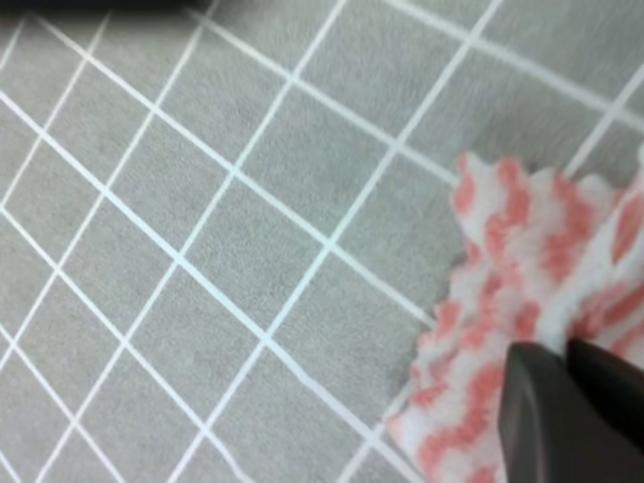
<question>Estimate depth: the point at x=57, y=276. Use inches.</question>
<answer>10.1 inches</answer>
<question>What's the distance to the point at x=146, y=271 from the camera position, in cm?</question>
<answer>23.6 centimetres</answer>
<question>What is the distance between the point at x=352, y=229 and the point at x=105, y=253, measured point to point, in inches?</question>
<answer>4.2 inches</answer>
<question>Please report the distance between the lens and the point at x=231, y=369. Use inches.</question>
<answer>8.4 inches</answer>
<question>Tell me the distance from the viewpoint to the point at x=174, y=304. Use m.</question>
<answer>0.229 metres</answer>
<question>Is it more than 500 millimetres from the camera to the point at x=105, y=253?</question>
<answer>no</answer>
